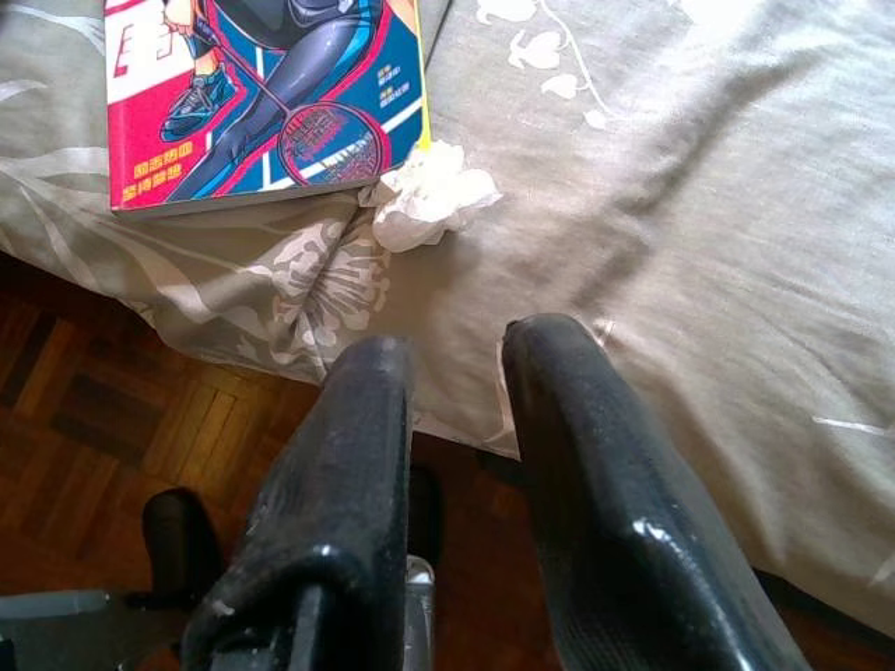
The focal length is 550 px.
**I need the width of the crumpled white tissue at pixel (427, 197).**
2.9 centimetres

**Give an estimate of the overall length of the crumpled white tissue at pixel (427, 197).**
4.4 centimetres

**Range to the crumpled white tissue at pixel (427, 197)?**
19.9 centimetres

